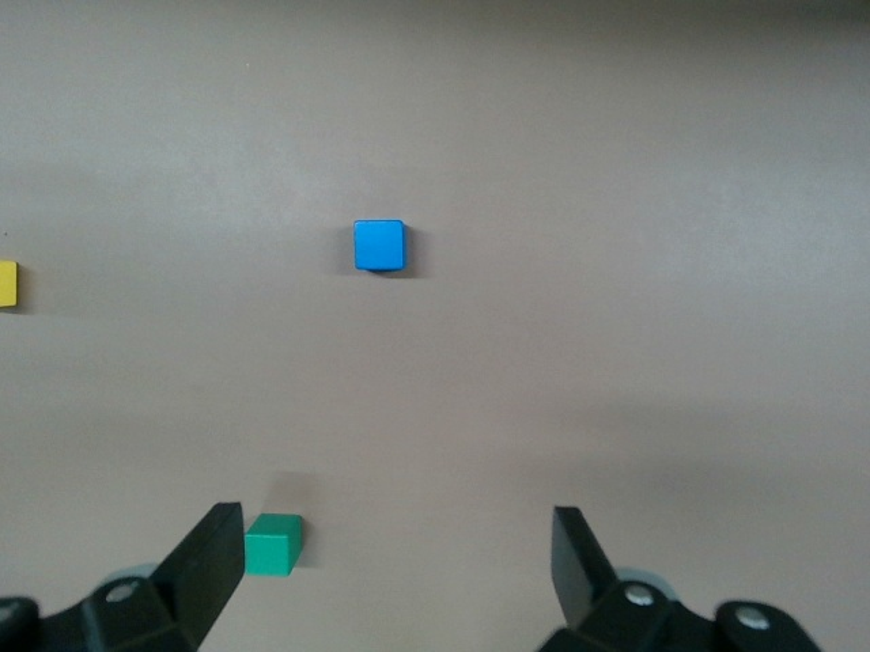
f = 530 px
(1) You're looking through the wrist camera. How would you move to aim straight at the blue block at 378,238?
Solution: Left: 4.6 cm, up: 10.7 cm.
(2) Along the direction of approach, how far does the blue block at 378,238 lie ahead of the tips?
Solution: 38.4 cm.
